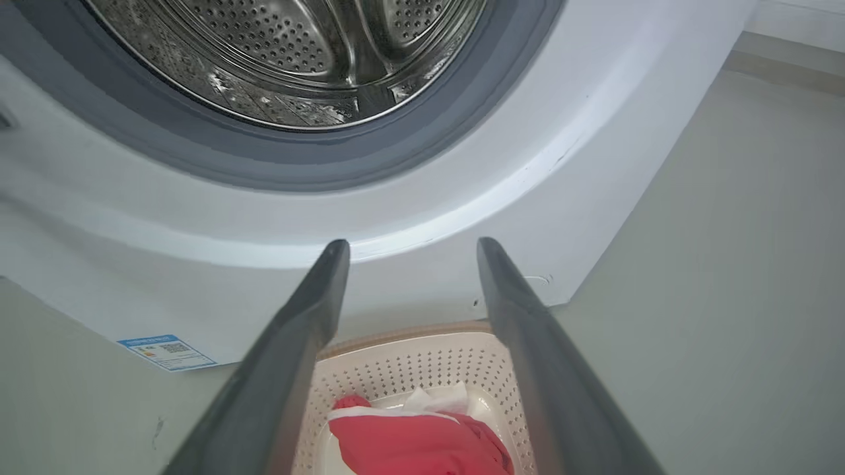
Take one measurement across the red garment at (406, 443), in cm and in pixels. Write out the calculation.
True span ~ 18.5 cm
Endpoints: (339, 443), (501, 443)
Span in the image = 501 - 339 = 162 px
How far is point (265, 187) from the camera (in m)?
0.270
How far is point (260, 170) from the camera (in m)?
0.261
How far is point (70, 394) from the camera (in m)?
0.460
